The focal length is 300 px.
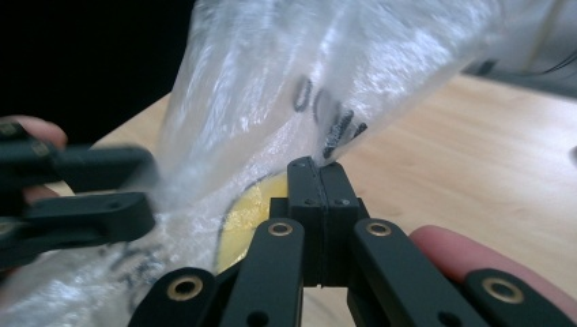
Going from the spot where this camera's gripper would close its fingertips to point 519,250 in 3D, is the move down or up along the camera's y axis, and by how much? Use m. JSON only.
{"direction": "down", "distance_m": 0.067}

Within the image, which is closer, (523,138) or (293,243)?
(293,243)

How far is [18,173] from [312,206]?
12.6cm

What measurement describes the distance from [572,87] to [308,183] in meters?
1.693

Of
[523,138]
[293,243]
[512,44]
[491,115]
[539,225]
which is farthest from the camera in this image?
[512,44]

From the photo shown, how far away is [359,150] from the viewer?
1.160ft

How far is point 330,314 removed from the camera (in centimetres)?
24.3

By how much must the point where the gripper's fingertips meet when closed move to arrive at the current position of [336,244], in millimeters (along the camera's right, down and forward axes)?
(4, 15, -33)

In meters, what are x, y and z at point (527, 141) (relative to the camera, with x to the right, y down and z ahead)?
(0.262, -0.024, 0.321)

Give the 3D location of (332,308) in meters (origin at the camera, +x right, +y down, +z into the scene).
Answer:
(0.038, 0.121, 0.246)

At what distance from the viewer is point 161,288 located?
0.181ft

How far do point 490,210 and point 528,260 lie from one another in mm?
50

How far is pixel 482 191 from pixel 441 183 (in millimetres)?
37

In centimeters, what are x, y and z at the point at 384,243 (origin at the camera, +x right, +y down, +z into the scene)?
(2.1, 1.8, 6.5)

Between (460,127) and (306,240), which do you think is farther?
(460,127)

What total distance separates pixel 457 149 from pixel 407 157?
0.056 metres

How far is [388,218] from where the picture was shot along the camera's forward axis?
0.289 metres

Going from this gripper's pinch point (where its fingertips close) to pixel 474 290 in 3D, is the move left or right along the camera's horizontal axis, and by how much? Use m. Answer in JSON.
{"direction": "right", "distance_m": 0.024}

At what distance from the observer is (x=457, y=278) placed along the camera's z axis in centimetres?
6.1

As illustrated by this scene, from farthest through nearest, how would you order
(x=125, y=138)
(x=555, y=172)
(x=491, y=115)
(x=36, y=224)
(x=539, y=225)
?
(x=125, y=138) > (x=491, y=115) > (x=555, y=172) > (x=539, y=225) > (x=36, y=224)

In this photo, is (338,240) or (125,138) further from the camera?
(125,138)

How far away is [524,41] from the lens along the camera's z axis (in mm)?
1510

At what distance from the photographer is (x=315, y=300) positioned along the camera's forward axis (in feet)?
0.828

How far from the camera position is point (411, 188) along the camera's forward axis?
307mm

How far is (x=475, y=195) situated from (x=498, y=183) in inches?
1.14

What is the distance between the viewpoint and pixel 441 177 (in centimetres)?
30.9

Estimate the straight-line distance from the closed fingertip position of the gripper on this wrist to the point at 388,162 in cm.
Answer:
24.5
